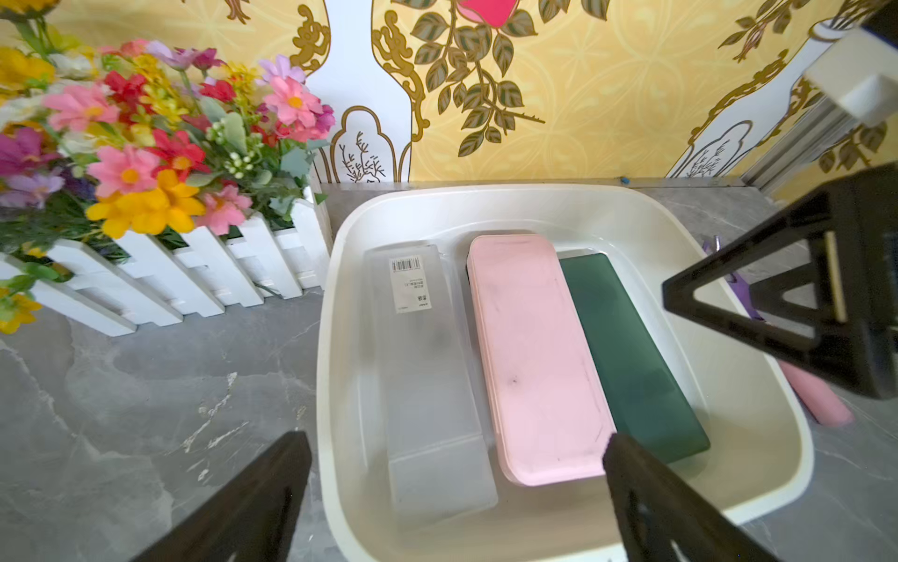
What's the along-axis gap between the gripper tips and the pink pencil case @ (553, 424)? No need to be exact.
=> roughly 10 cm
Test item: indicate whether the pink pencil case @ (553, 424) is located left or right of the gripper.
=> right
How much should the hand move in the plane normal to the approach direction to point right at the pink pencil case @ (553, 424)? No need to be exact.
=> right: 8 cm and down: 11 cm
